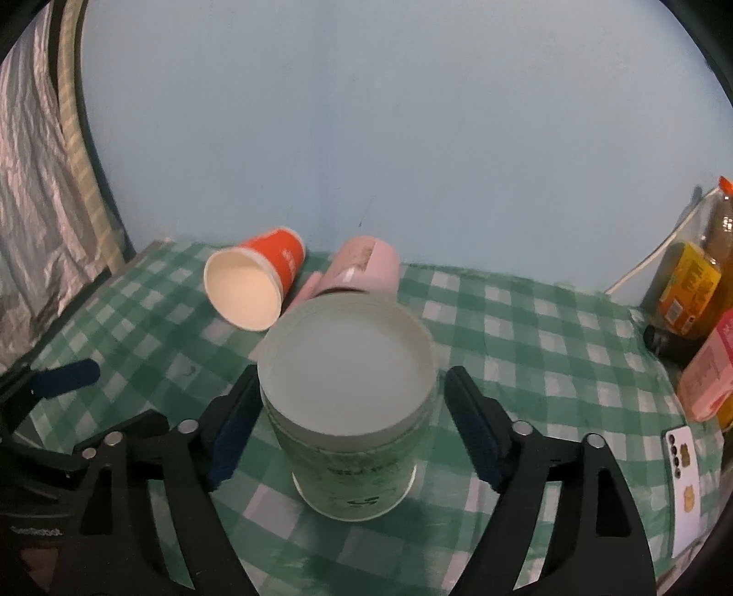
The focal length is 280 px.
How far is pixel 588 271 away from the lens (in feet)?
0.96

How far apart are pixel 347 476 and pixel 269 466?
0.12 meters

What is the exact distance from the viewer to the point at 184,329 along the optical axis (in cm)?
27.2

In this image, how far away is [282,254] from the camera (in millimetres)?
277

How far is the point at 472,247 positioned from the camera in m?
0.33

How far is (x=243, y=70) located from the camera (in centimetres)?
24.4

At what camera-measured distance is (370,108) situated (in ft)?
0.84

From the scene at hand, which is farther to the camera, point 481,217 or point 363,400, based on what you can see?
point 481,217

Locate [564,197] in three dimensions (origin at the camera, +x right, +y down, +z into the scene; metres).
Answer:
(0.244, -0.118, 0.250)

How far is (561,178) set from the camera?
0.780ft

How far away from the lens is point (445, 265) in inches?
14.06

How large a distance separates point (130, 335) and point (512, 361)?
16.72 inches

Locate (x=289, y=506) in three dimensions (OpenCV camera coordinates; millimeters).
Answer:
(-44, 140, 148)

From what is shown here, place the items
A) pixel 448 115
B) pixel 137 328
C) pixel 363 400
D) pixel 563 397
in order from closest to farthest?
pixel 363 400
pixel 563 397
pixel 448 115
pixel 137 328

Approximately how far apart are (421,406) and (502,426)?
28mm

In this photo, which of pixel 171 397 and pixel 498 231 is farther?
pixel 498 231

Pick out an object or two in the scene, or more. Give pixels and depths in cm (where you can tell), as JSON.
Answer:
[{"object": "green-patterned paper cup", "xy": [351, 413], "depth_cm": 7.3}, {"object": "phone", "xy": [685, 482]}, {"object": "green checked tablecloth", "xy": [527, 349], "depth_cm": 24.9}]

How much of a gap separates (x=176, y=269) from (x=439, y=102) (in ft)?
1.36
